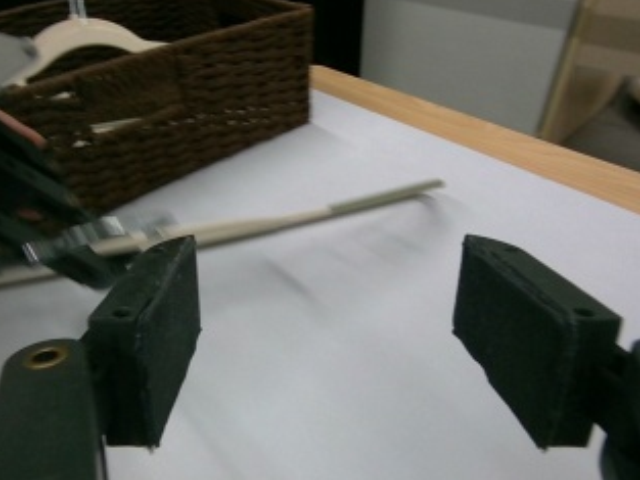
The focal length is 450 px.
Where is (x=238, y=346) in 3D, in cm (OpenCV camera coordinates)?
(-5.1, 6.6, 27.3)

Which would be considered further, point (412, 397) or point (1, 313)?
point (1, 313)

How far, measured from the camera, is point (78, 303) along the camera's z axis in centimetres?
30.3

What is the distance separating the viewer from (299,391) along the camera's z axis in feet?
0.821

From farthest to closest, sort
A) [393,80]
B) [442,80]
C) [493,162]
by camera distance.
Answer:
[393,80]
[442,80]
[493,162]

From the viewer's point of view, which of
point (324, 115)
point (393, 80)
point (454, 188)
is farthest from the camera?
point (393, 80)

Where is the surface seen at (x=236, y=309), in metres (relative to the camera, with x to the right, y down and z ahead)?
(-0.057, 0.047, 0.296)

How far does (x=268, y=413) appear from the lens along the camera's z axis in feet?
0.790

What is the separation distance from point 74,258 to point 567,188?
0.370 meters

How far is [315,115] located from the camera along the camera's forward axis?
1.645 feet

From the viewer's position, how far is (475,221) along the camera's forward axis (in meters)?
0.353

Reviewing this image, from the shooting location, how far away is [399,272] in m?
0.317

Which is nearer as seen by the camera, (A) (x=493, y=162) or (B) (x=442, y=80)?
(A) (x=493, y=162)

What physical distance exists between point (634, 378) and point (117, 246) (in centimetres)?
23.7

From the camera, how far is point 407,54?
1.554 m

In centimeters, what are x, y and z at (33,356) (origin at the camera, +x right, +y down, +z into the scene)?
(-4.4, 1.8, 6.5)

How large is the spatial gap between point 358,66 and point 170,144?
1.214 metres

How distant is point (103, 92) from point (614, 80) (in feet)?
6.096

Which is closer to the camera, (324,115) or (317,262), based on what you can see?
(317,262)

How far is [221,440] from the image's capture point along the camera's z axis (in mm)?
230

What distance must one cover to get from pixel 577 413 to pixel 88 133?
1.162ft

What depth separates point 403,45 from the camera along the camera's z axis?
1.549m

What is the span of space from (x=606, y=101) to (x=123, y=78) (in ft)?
6.140
